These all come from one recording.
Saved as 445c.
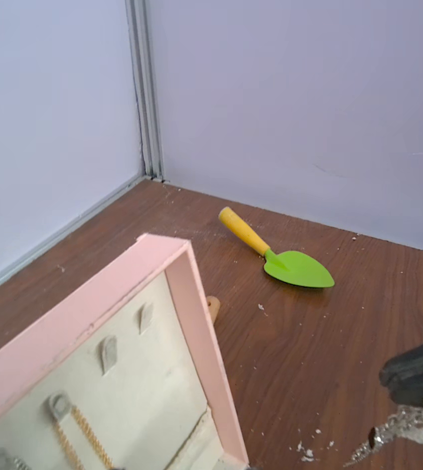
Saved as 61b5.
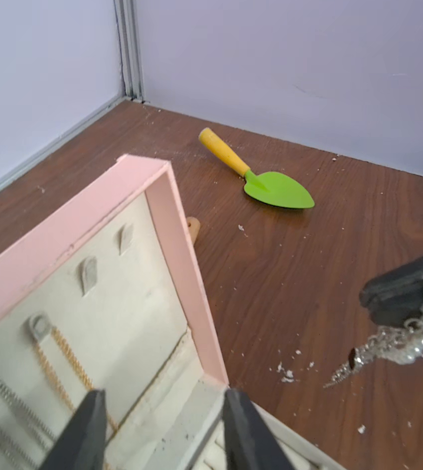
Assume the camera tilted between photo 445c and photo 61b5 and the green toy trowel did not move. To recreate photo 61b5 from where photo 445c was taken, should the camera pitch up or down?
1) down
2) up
1
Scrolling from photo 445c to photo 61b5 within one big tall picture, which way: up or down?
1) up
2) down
2
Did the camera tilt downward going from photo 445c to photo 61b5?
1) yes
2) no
1
